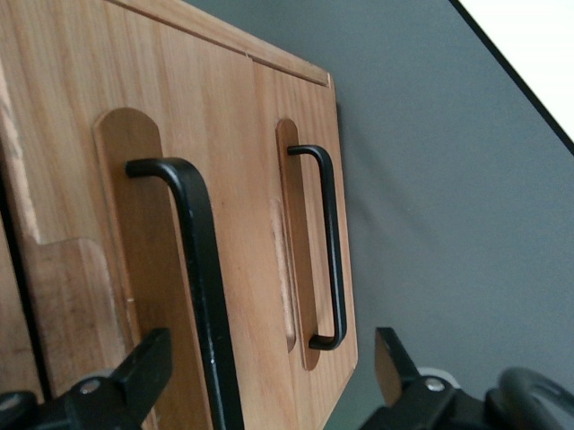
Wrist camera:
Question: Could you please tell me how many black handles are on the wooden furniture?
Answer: There are two black handles.

Question: Find the depth of the matching handle near (329, 251).
Answer: 268 mm, roughly.

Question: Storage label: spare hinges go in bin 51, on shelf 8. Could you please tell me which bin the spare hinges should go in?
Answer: Bin 51.

Question: Is the gap between the camera and the spot at pixel (203, 313) smaller than 270 mm? Yes or no?
Answer: yes

Question: Do you think the spot at pixel (345, 172) or the spot at pixel (161, 21) is closer to the camera?
Answer: The spot at pixel (161, 21) is closest.

Question: What depth would a depth sensor at the camera report for the spot at pixel (52, 176)?
Answer: I'd say 116 mm.

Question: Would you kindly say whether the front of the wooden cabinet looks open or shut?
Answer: It looks shut.

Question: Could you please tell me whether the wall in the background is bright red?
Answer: No, the wall is not bright red.

